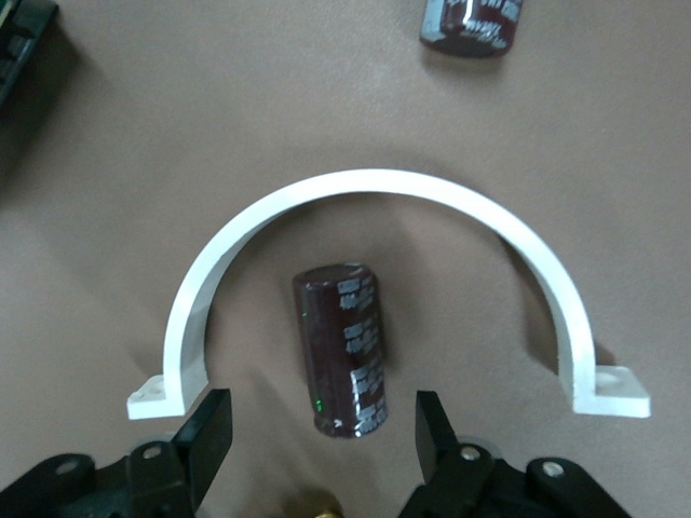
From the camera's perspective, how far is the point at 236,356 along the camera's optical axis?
0.606 ft

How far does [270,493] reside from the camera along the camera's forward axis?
0.651ft

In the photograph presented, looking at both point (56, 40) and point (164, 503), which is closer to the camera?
point (164, 503)

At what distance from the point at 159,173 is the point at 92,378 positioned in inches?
4.09

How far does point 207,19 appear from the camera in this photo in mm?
155

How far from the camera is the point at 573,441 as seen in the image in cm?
17.6

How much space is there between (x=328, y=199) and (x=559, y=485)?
11.8cm

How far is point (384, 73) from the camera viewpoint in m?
0.153

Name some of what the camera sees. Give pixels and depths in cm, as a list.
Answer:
- electrolytic capacitor (343, 350): 14.8 cm
- white curved clamp (389, 189): 14.6 cm

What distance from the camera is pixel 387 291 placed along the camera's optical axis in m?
0.171

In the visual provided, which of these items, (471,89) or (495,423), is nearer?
(471,89)

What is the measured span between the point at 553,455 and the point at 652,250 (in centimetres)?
9.4

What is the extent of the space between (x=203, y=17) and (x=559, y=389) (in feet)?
0.664

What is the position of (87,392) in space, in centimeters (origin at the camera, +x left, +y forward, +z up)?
(12.4, 19.7, -6.1)

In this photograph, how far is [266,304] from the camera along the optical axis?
17.8 centimetres

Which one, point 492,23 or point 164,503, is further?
point 492,23

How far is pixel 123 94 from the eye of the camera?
0.538 ft

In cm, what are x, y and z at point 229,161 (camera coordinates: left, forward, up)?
(4.7, 16.6, 4.1)
